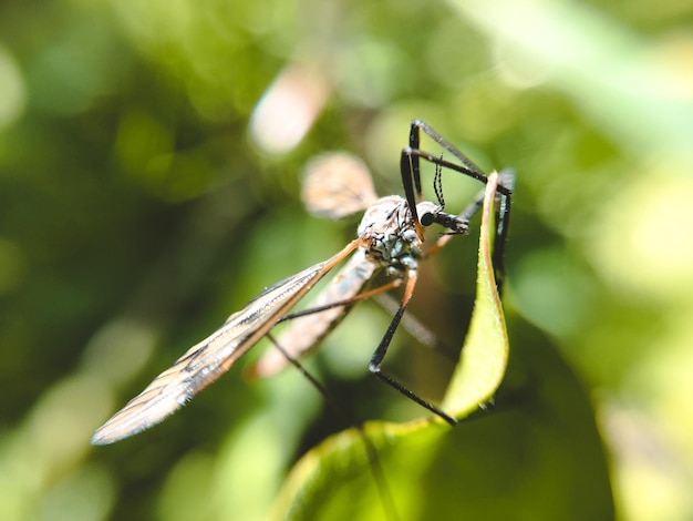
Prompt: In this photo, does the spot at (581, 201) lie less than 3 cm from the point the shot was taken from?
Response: No.

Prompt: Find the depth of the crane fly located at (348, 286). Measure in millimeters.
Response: 55

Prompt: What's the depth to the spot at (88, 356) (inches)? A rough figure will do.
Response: 3

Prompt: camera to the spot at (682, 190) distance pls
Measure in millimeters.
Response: 61

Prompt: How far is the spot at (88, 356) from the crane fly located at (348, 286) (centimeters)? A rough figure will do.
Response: 2

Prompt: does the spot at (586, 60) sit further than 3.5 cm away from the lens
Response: Yes.

